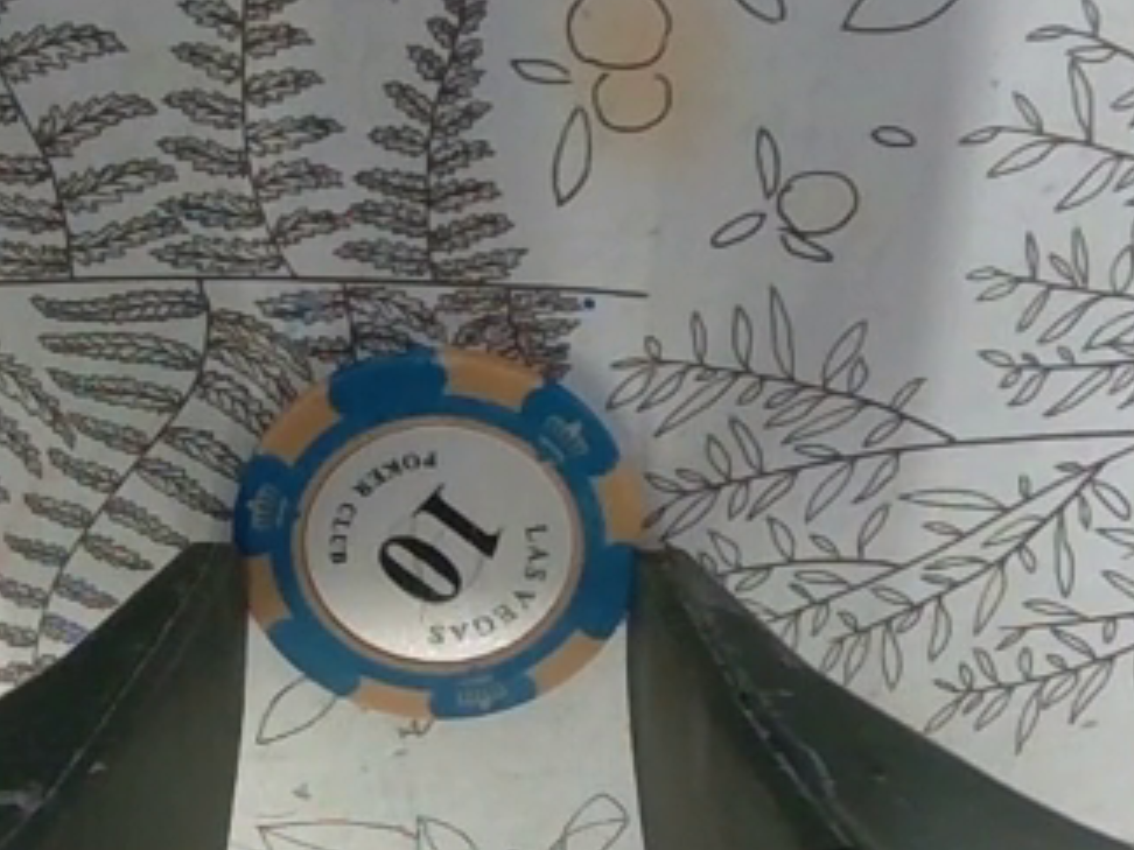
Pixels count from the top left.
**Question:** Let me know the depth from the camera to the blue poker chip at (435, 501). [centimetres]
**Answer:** 14.7 cm

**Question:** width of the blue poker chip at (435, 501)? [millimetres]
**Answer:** 39 mm

